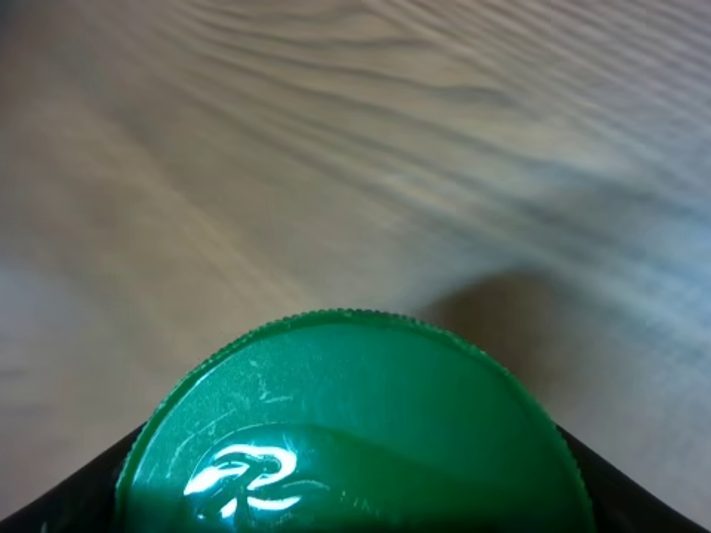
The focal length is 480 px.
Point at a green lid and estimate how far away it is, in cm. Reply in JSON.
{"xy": [350, 422], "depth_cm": 6.3}
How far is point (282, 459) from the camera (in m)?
0.06
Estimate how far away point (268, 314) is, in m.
0.22
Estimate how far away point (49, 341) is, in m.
0.29
